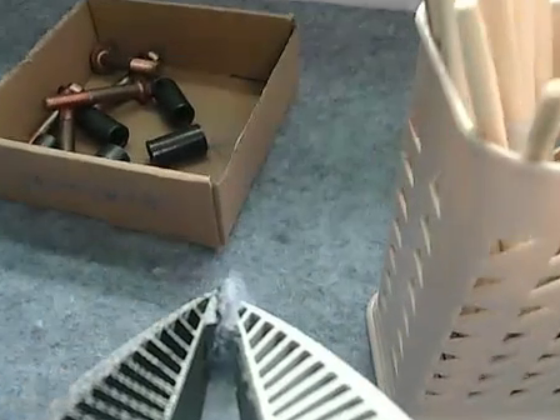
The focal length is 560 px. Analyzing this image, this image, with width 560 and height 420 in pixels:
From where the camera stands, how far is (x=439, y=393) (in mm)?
209

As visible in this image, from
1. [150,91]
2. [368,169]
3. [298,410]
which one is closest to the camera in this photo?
[298,410]

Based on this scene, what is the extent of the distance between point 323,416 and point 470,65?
7.7 cm

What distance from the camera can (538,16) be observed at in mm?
139

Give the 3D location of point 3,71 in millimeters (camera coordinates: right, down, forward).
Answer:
(-206, -103, 414)

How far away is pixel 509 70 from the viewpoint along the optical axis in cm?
12.9

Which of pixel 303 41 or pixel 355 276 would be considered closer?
pixel 355 276

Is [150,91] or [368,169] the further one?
[150,91]

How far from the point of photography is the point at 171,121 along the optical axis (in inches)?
14.28

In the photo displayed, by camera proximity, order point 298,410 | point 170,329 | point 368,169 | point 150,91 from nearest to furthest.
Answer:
point 298,410 < point 170,329 < point 368,169 < point 150,91

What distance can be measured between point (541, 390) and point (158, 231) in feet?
0.634

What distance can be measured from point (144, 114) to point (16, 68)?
3.21 inches

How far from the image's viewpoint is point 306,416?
0.094 m

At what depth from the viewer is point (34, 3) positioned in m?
0.479

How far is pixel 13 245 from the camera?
0.997ft

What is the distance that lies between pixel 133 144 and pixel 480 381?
0.245m

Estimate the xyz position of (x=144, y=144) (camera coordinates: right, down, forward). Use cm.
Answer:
(-8.6, -4.2, 35.3)

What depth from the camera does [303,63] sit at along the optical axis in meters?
0.409

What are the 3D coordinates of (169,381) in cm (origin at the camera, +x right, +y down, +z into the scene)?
(-2.0, 3.1, 10.2)

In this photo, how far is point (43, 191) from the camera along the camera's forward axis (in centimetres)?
30.7

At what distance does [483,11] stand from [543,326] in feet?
0.307

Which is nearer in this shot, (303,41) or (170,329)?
(170,329)

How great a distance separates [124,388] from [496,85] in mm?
96
